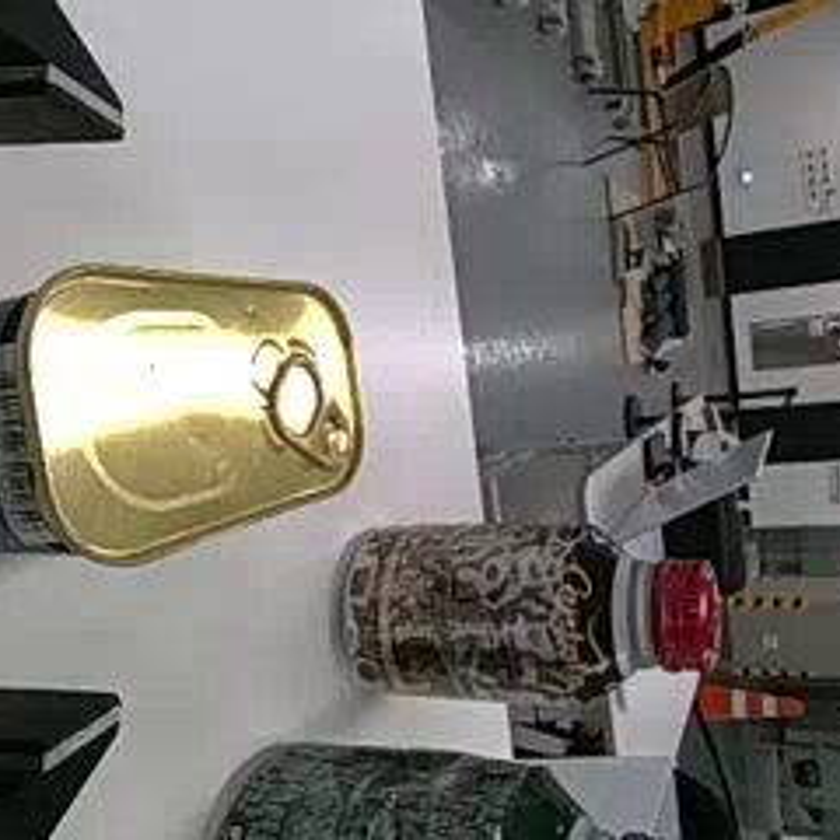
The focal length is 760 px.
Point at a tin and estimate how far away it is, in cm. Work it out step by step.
Pixel: (117, 411)
Edges: (117, 267), (117, 565)
Span in the image = 565 - 267 = 298 px
Physical span ≈ 5.6 cm
Distance from the camera = focal length · physical span / span in the image = 760 · 5.6 / 298 = 14.3 cm
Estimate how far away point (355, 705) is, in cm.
28.8
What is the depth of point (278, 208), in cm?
27.0
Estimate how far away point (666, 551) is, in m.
1.383
